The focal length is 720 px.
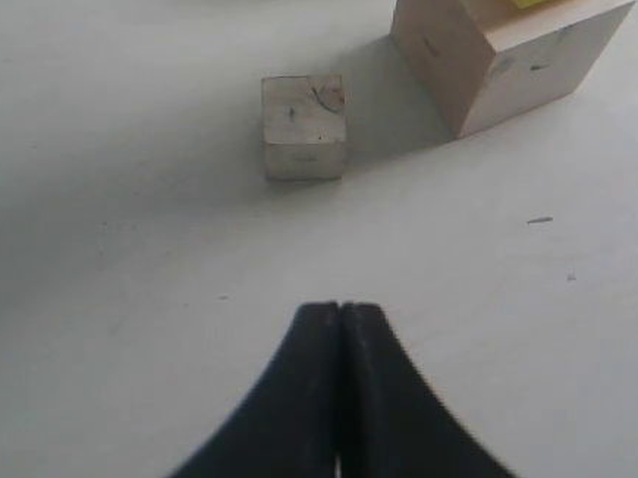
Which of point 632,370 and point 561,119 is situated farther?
point 561,119

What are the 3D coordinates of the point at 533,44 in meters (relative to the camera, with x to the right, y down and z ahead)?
(0.098, -0.088, 0.321)

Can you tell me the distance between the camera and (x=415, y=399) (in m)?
0.088

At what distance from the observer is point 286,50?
1.323 ft

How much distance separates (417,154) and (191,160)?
0.119 metres

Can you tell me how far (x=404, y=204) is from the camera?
1.213 ft

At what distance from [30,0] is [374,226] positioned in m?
0.236

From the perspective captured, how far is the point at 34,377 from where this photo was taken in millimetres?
330

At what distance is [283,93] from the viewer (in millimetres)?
347

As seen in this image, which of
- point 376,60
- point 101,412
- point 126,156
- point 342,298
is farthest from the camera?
point 376,60

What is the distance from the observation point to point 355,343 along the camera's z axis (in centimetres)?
10.2

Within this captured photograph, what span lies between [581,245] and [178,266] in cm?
20.1

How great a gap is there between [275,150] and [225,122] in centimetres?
5.5

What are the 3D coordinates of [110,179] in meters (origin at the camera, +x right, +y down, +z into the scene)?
(-0.105, -0.030, 0.368)

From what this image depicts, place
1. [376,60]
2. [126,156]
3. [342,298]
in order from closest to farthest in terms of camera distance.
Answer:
[342,298] → [126,156] → [376,60]

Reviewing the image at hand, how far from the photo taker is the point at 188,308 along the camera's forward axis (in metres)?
0.345

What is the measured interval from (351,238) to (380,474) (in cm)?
28.9

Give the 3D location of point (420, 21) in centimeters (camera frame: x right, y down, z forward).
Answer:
(5.3, -11.3, 36.6)

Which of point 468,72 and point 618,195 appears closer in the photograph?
point 468,72

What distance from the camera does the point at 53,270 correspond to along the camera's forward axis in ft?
1.145

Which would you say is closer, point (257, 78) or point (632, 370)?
point (632, 370)

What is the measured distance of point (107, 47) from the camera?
398 millimetres

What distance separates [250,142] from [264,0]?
0.317ft
